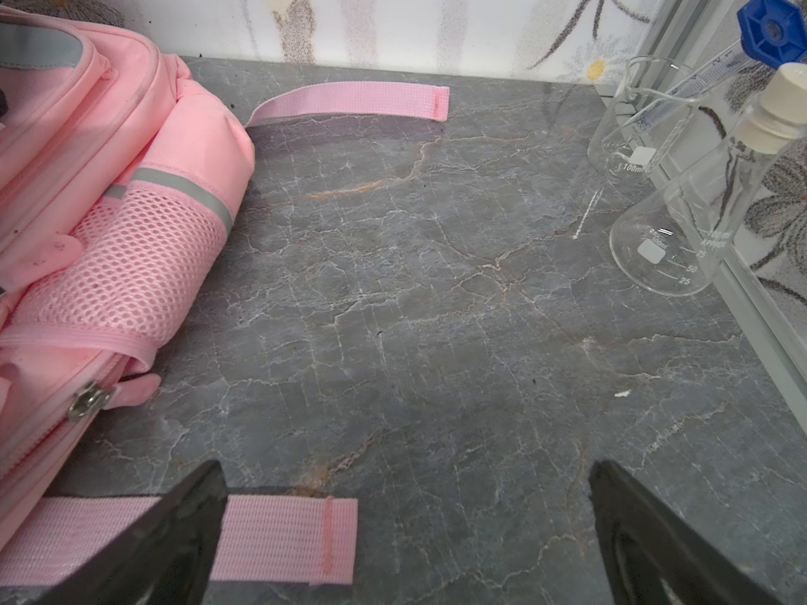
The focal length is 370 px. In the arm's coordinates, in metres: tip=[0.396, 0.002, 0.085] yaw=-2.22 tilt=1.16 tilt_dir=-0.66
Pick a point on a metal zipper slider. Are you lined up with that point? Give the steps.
Metal zipper slider: at (91, 398)
Spot straight below the gripper: (401, 528)
Error right in the image ≈ -0.118 m
Error up in the image ≈ 0.033 m
Image right, in the arm's axes = (cos(yaw), sin(yaw)) = (cos(-2.22), sin(-2.22)) = (-0.605, -0.797)
Image up, in the arm's axes = (-sin(yaw), cos(yaw)) = (0.797, -0.605)
Move = error right × image right + error up × image up = -0.118 × (-0.605, -0.797) + 0.033 × (0.797, -0.605) = (0.098, 0.074) m
Target = tip + move = (0.396, 0.002) + (0.098, 0.074) = (0.494, 0.076) m
Distance to move = √(0.098² + 0.074²) = 0.123 m
Lined up (within 0.02 m)? 0.123 ≥ 0.02, so no
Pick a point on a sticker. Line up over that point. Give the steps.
Sticker: at (650, 249)
Spot straight below the gripper: (401, 528)
Error right in the image ≈ 0.161 m
Error up in the image ≈ 0.146 m
Image right, in the arm's axes = (cos(yaw), sin(yaw)) = (cos(-2.22), sin(-2.22)) = (-0.605, -0.797)
Image up, in the arm's axes = (-sin(yaw), cos(yaw)) = (0.797, -0.605)
Move = error right × image right + error up × image up = 0.161 × (-0.605, -0.797) + 0.146 × (0.797, -0.605) = (0.019, -0.217) m
Target = tip + move = (0.396, 0.002) + (0.019, -0.217) = (0.415, -0.215) m
Distance to move = √(0.019² + (-0.217)²) = 0.218 m
Already lined up (within 0.02 m)? 0.218 ≥ 0.02, so no
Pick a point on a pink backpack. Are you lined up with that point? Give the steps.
Pink backpack: at (69, 252)
Spot straight below the gripper: (401, 528)
Error right in the image ≈ -0.149 m
Error up in the image ≈ 0.087 m
Image right, in the arm's axes = (cos(yaw), sin(yaw)) = (cos(-2.22), sin(-2.22)) = (-0.605, -0.797)
Image up, in the arm's axes = (-sin(yaw), cos(yaw)) = (0.797, -0.605)
Move = error right × image right + error up × image up = -0.149 × (-0.605, -0.797) + 0.087 × (0.797, -0.605) = (0.159, 0.066) m
Target = tip + move = (0.396, 0.002) + (0.159, 0.066) = (0.555, 0.068) m
Distance to move = √(0.159² + 0.066²) = 0.172 m
Lined up (within 0.02 m)? 0.172 ≥ 0.02, so no
